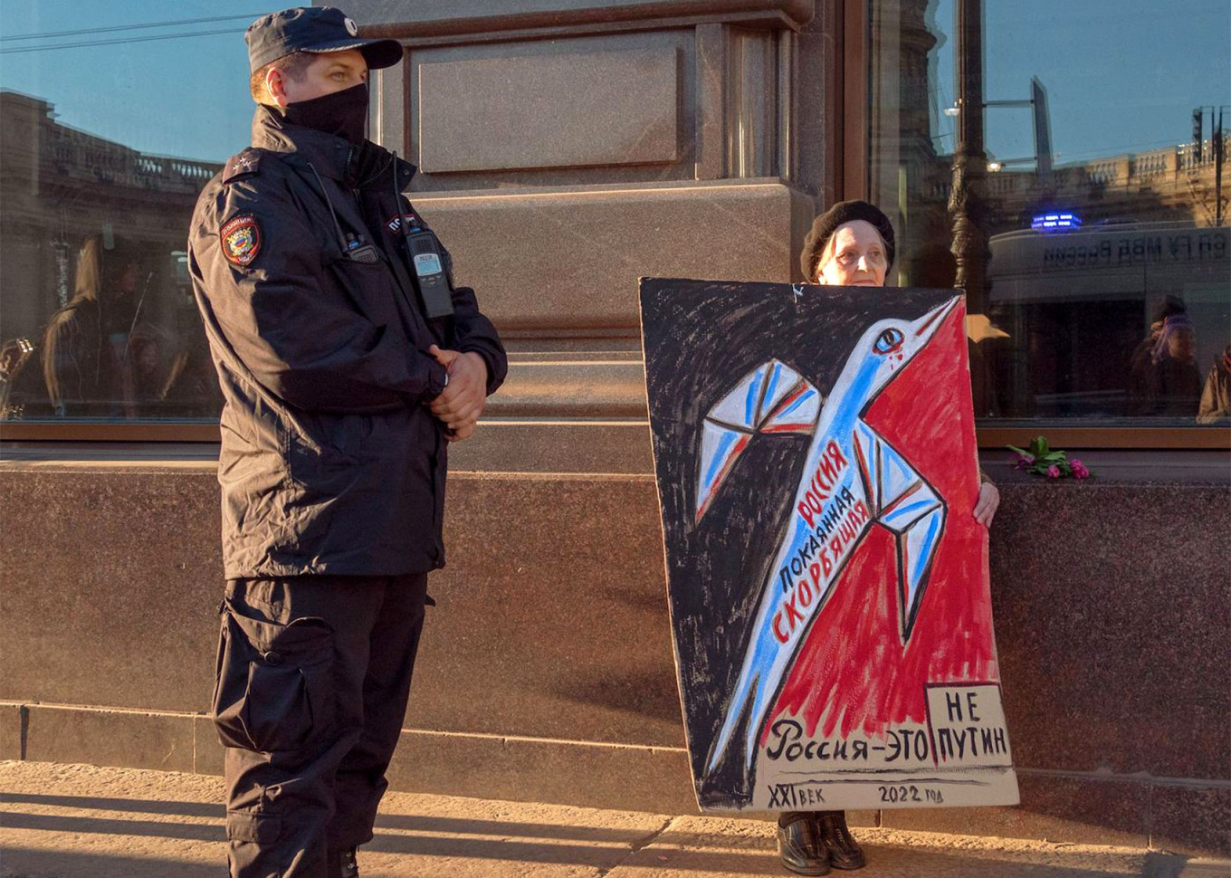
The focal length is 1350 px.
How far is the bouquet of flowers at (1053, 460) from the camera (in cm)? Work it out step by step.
Opposite edges: (1011, 445), (1081, 479)
Actual size ~ 23.1 cm
Size in pixels = sqrt((1081 - 1011)**2 + (479 - 445)**2) = 78 px
Distance = focal length * actual size / size in pixels = 1350 * 23.1 / 78 = 399.8 cm
